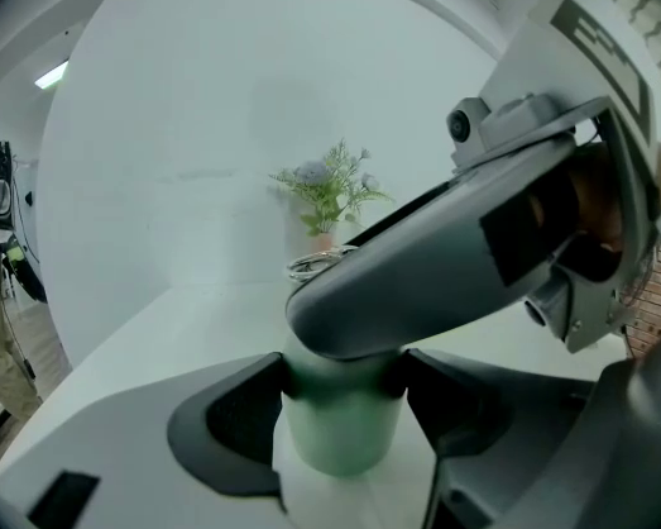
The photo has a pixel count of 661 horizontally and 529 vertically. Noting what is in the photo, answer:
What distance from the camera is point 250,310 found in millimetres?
354

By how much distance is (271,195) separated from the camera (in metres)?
0.461

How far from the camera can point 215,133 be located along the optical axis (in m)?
0.386

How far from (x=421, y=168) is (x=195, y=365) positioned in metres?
0.756

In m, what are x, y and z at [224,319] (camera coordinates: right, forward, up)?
(-0.192, 0.316, -0.100)

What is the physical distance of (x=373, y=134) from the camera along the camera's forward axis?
49.9 centimetres

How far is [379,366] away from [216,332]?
11.31 inches

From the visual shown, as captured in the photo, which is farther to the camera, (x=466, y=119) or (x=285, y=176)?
(x=285, y=176)

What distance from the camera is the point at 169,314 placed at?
30.3 cm

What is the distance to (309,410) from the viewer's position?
96 millimetres

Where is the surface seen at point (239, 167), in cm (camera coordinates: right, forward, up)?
(-23.0, 42.4, 24.1)

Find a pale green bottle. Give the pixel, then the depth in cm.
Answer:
(336, 425), 9.3 cm

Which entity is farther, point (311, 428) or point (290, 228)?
point (290, 228)

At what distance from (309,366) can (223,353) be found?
21.0cm

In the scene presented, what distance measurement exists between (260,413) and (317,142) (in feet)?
1.827

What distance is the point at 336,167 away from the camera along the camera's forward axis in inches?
13.79

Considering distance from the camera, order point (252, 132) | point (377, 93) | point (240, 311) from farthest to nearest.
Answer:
point (377, 93) → point (252, 132) → point (240, 311)

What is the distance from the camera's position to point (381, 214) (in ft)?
1.830
